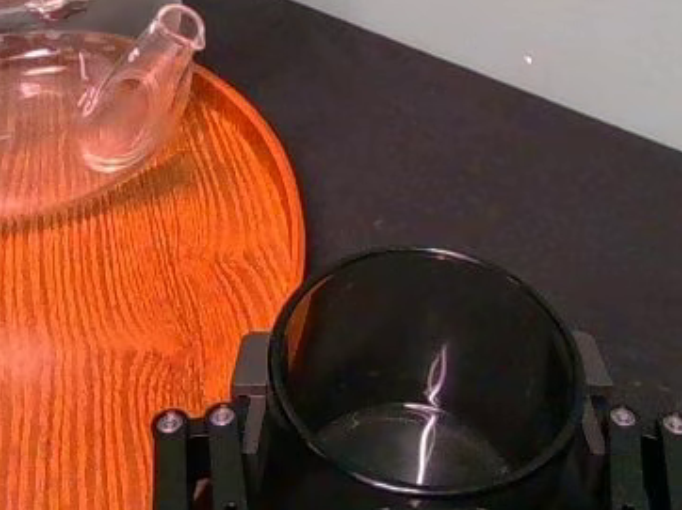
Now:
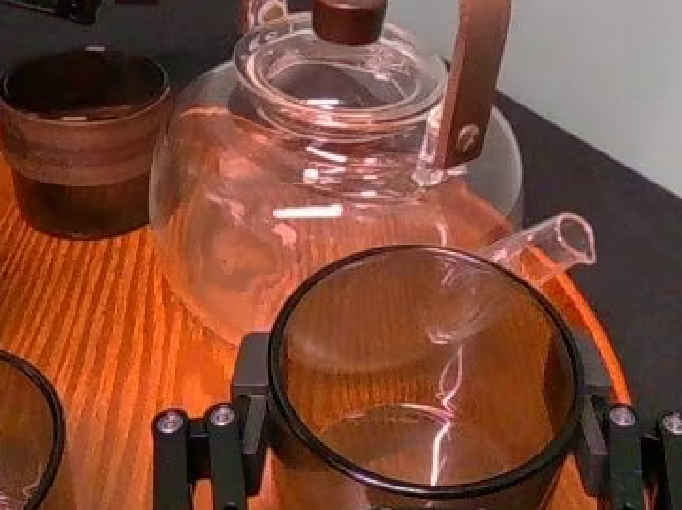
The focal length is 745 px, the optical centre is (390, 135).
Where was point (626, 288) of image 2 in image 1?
[324, 117]
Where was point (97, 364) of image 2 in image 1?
out of view
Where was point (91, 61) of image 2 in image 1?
out of view
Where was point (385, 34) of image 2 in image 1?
out of view
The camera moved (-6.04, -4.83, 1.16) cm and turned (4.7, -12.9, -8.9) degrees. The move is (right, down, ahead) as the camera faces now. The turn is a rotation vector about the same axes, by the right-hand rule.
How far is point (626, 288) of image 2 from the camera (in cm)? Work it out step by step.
Same point in image 1: (324, 117)
Lens distortion: small
With the camera's turn undone = (324, 117) rotated by (-4.7, 12.9, 8.9) degrees = (491, 181)
Parallax in x = 491 - 626 = -135 px
Pixels from centre = 491 - 390 = 101 px
Depth = (focal length * move right - pixels from centre * move ahead) / parallax = (745 * (-6.04) - 101 * 1.16) / (-135) = (-4499.8 - 117.16) / (-135) = -4616.96 / (-135) = 34.2 cm
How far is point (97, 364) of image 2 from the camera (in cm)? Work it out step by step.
Same point in image 1: out of view, so can't triangulate
Depth by eye ~ 26.6 cm
